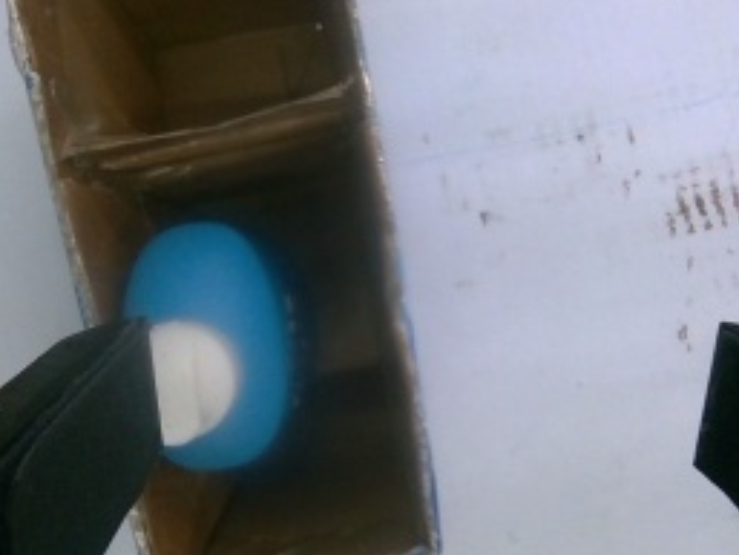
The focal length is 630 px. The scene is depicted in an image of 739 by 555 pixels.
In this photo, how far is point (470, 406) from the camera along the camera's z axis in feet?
1.235

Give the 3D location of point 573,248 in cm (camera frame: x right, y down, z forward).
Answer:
(12.4, -1.7, 38.1)

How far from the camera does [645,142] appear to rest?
384 millimetres

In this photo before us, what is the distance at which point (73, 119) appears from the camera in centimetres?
21.6

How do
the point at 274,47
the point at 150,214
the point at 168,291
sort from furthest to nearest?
the point at 274,47, the point at 150,214, the point at 168,291

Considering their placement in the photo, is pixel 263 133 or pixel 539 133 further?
pixel 539 133

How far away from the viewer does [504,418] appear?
37.8 centimetres

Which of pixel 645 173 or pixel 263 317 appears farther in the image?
pixel 645 173

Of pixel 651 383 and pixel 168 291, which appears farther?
pixel 651 383

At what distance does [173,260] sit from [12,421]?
142mm

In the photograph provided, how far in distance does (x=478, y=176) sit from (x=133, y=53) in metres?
0.200

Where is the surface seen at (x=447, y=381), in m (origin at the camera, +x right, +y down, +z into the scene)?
(0.047, 0.063, 0.375)

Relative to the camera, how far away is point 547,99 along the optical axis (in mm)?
380

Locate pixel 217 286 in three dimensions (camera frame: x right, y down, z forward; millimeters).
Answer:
(-49, 3, 199)

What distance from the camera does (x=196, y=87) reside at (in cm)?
36.1

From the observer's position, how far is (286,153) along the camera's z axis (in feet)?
0.863

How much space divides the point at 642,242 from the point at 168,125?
0.291 m

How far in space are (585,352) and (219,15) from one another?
28.5 cm

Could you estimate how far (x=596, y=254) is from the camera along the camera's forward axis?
382 mm

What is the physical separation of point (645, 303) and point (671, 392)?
59 mm

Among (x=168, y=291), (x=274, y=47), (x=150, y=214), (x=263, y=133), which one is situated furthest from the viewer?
(x=274, y=47)

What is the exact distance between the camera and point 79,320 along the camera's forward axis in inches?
14.34

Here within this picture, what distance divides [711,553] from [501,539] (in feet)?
0.452
